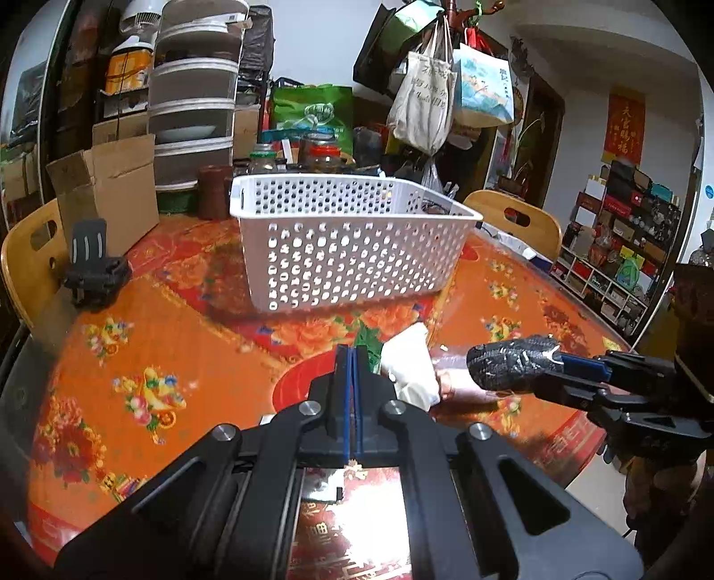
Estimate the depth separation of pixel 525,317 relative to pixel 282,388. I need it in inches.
5.4 inches.
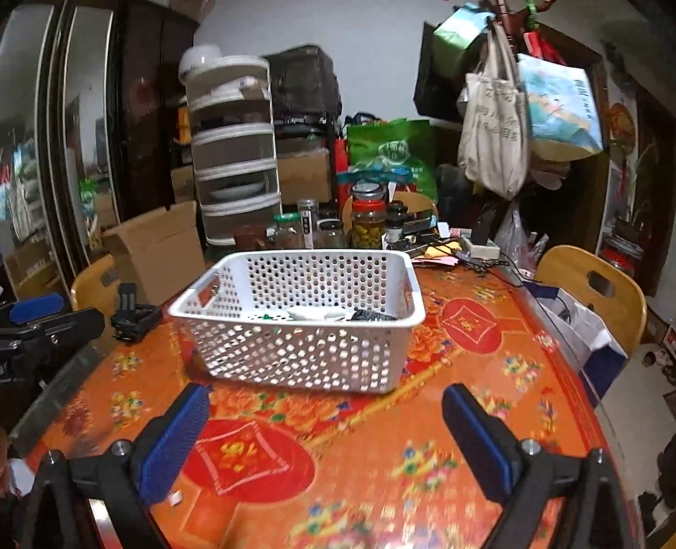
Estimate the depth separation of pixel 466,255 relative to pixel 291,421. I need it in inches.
14.9 inches.
